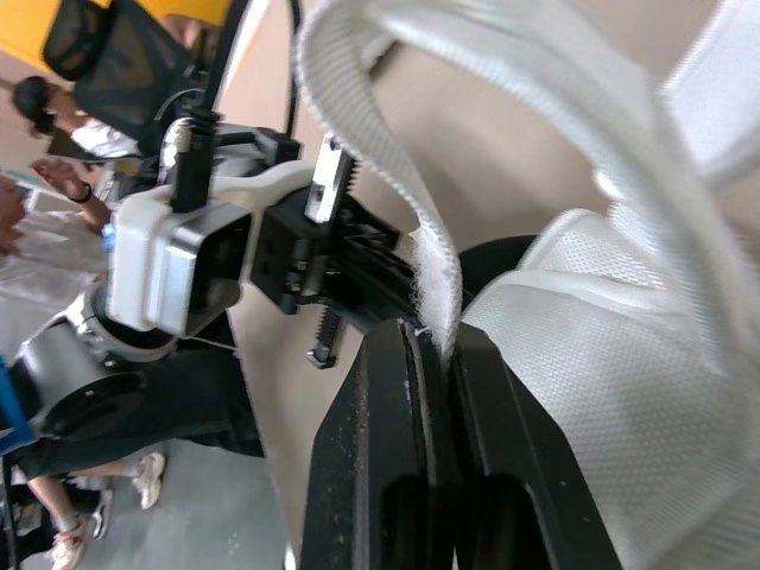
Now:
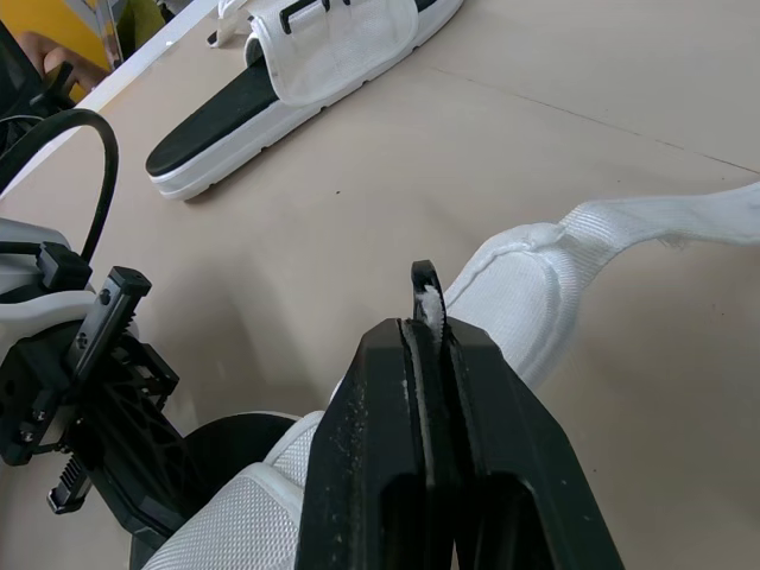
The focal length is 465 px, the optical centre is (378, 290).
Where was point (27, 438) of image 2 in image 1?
[295, 288]
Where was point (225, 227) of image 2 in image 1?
[400, 95]
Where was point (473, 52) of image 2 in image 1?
out of view
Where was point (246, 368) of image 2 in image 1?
[462, 211]
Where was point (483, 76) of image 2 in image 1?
out of view
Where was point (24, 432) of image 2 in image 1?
[291, 283]
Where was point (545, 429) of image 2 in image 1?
on the gripper
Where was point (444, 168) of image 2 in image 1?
out of view
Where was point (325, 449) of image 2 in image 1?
on the gripper
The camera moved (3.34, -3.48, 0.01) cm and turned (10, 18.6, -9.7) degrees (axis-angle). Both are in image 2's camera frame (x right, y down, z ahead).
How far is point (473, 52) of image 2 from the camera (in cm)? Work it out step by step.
In image 1: out of view, so can't triangulate
Estimated depth: about 27.5 cm
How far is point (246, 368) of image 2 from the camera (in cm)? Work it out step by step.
In image 1: (462, 211)
Lens distortion: small
Without the rotation = (462, 211) rotated by (-10, -18.6, 9.7) degrees = (315, 296)
Parallax in y = 296 - 368 = -72 px
Pixels from centre = 296 - 290 = 6 px
Depth = (focal length * move down - pixels from centre * move ahead) / parallax = (465 * (-3.48) - 6 * 0.01) / (-72) = (-1618.2 - 0.06) / (-72) = -1618.26 / (-72) = 22.5 cm
